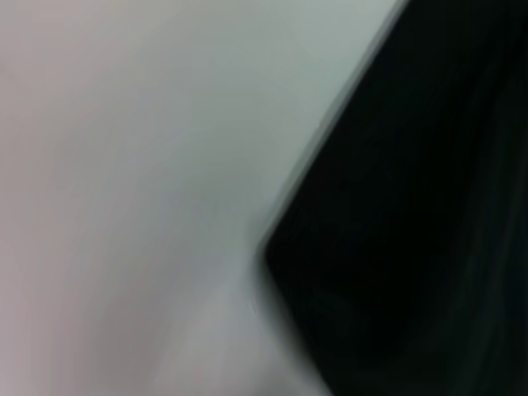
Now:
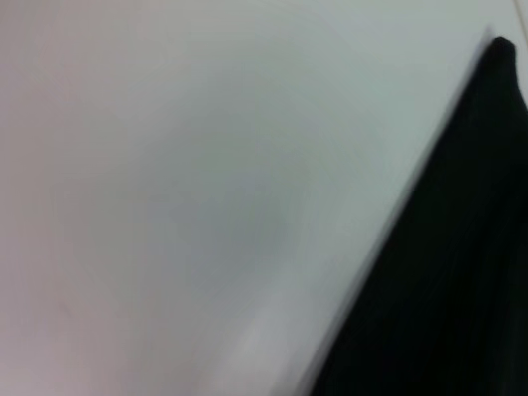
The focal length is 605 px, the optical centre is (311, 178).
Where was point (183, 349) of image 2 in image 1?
[144, 149]
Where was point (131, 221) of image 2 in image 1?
out of view
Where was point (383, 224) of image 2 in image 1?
[364, 53]
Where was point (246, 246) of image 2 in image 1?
[213, 48]
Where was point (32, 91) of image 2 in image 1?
out of view
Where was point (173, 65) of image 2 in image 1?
out of view
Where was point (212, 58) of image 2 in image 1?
out of view
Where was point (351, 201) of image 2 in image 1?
[330, 21]
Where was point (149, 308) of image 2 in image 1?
[102, 96]
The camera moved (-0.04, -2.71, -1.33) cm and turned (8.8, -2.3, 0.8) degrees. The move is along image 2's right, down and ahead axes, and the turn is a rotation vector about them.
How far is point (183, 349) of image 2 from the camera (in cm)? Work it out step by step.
Match in image 1: (144, 149)
Lens distortion: small
Without the rotation = (144, 149) rotated by (-8.8, 2.3, -0.8) degrees = (169, 244)
Shift in y = 244 - 349 = -105 px
Pixels from centre = 244 - 178 = 66 px
Depth = (focal length * move down - pixels from centre * move ahead) / shift = (605 * (-2.71) - 66 * (-1.33)) / (-105) = (-1639.55 - (-87.78)) / (-105) = -1551.77 / (-105) = 14.8 cm
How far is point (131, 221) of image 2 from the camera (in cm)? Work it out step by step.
Match in image 1: out of view, so can't triangulate
Depth ~ 13.8 cm
